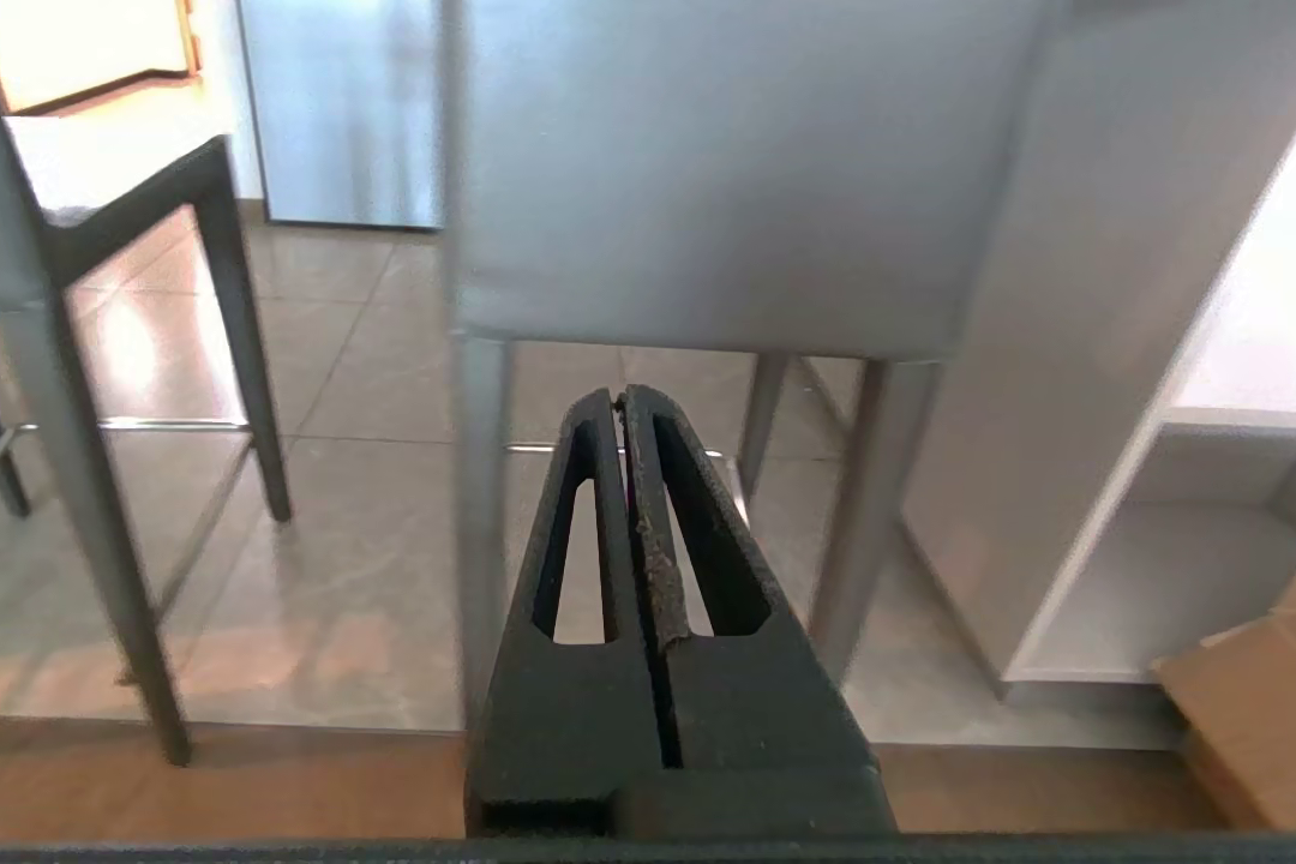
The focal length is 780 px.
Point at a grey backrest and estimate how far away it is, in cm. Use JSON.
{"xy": [726, 157], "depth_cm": 49.2}
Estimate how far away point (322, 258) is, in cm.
213.1
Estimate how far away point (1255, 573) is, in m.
1.027
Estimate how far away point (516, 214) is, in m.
0.513
